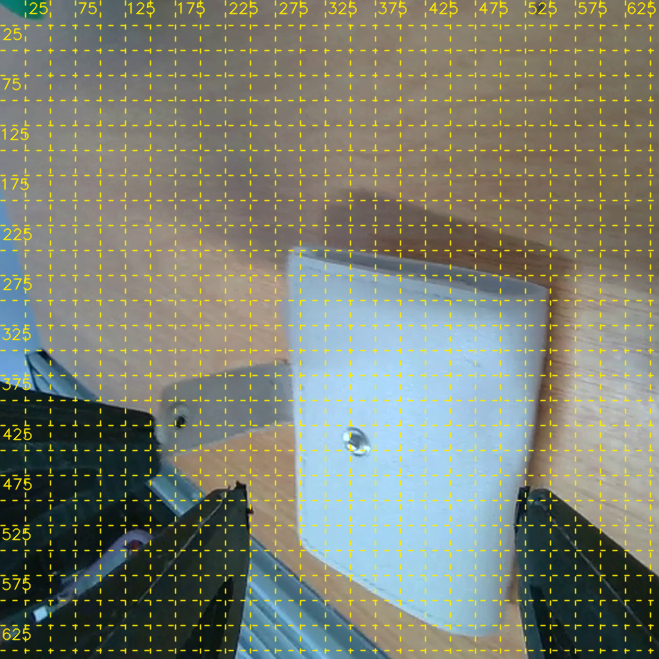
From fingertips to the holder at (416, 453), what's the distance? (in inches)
2.0

